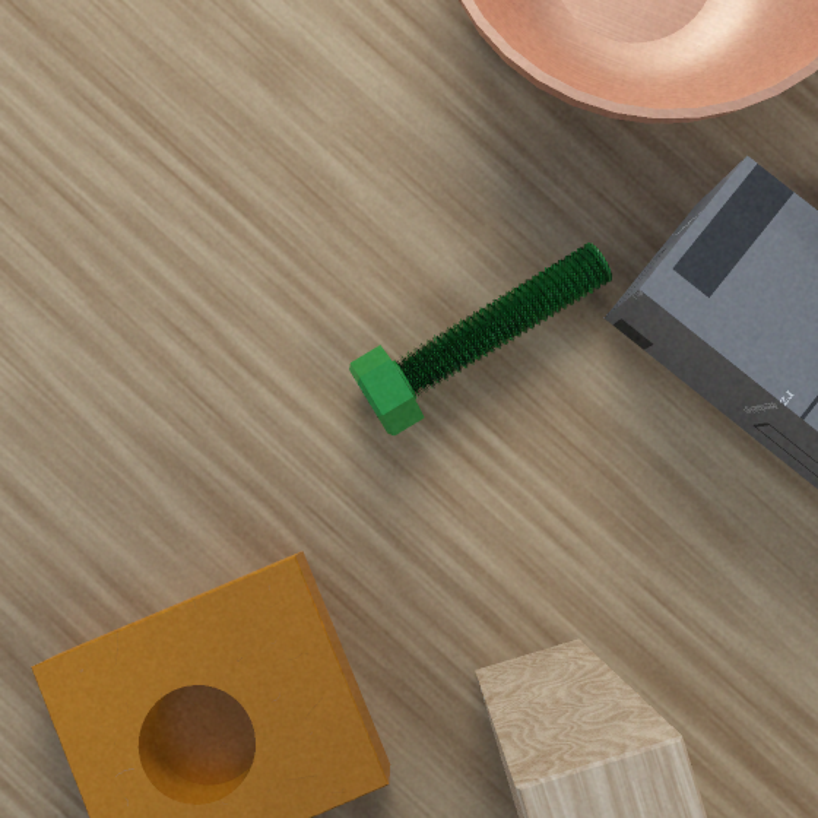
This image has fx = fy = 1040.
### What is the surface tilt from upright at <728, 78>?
41 deg

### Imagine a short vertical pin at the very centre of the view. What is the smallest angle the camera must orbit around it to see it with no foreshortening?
86 deg

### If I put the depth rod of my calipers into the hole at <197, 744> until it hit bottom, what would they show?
21 mm

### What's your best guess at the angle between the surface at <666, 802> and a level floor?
0 deg

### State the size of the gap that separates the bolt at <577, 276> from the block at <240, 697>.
49 mm

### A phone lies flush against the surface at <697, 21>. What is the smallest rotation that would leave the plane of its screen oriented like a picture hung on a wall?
83 deg

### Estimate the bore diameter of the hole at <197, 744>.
37 mm

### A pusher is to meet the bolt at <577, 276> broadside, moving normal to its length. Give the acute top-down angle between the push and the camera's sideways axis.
59 deg

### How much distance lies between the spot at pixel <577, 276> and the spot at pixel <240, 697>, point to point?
175 mm

